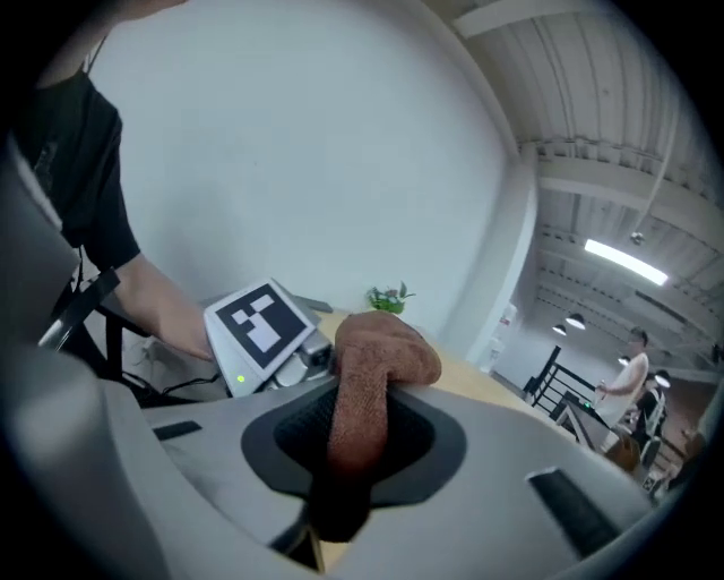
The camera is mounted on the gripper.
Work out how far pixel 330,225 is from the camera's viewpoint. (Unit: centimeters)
61.3

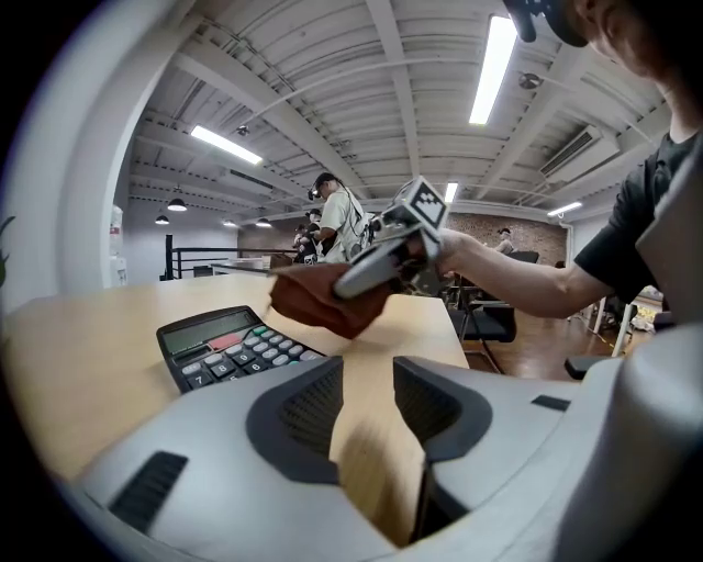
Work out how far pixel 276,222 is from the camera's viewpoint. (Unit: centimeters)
472.2

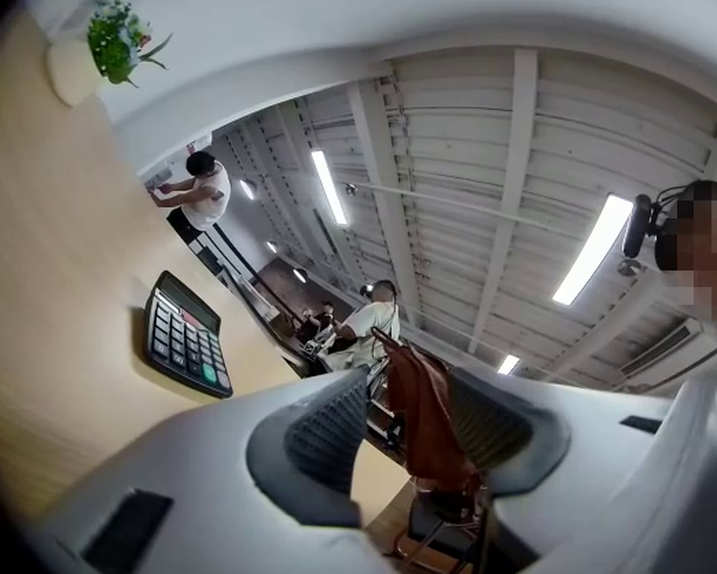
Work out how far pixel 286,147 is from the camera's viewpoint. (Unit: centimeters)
368.0

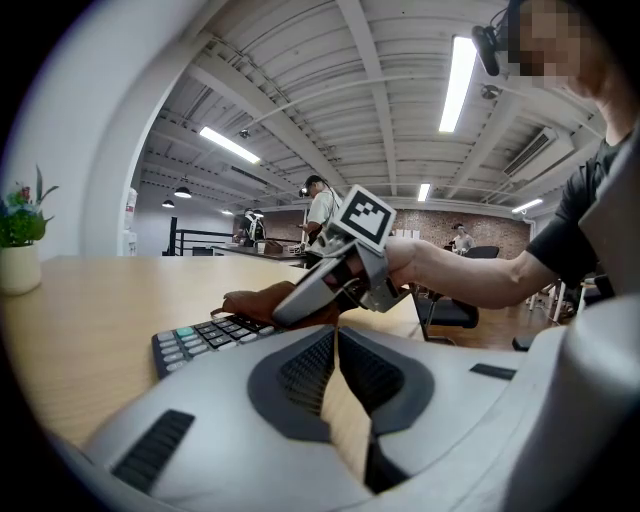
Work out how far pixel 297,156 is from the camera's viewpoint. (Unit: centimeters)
318.8

